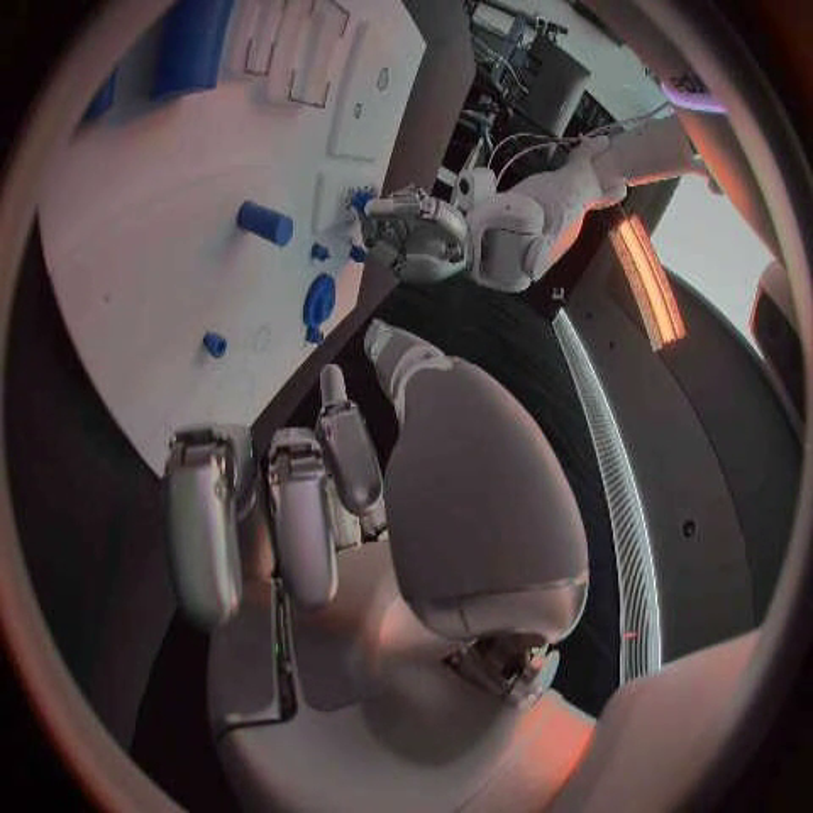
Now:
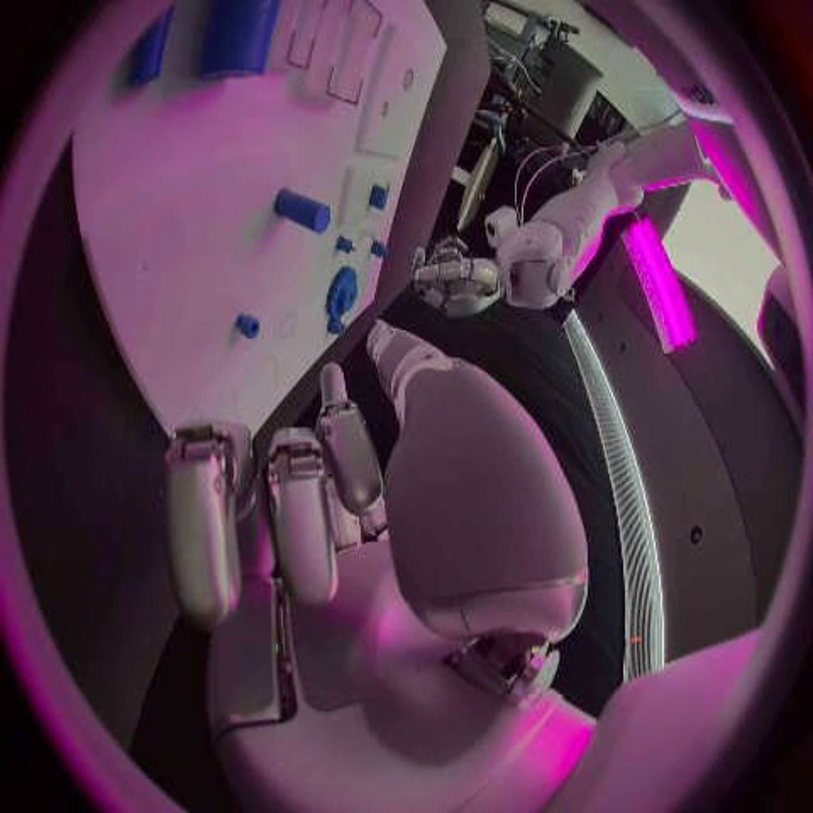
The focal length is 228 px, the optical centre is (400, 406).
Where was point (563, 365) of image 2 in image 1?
[552, 364]
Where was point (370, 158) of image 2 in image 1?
[343, 162]
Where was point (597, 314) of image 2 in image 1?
[586, 313]
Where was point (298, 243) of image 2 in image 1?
[267, 255]
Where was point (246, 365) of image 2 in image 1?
[217, 382]
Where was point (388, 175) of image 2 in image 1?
[365, 178]
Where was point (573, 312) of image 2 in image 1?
[562, 311]
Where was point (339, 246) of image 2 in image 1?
[314, 254]
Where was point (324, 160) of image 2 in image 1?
[291, 167]
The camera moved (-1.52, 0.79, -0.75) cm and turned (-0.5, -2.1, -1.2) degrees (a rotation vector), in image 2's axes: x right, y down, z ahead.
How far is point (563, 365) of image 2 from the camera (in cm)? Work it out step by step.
Same point in image 1: (552, 364)
Lens distortion: too large to triangulate
Depth ≈ 193.5 cm
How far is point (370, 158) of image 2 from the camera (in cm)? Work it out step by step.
Same point in image 1: (343, 162)
Lens distortion: too large to triangulate
Depth ≈ 19.0 cm
